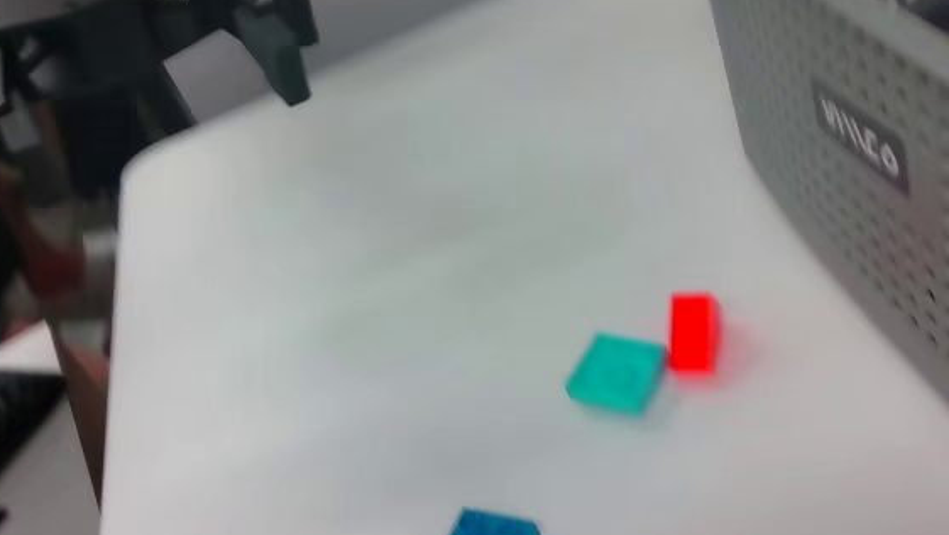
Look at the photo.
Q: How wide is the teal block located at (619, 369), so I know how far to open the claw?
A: 33 millimeters
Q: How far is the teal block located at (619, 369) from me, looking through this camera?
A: 413 millimeters
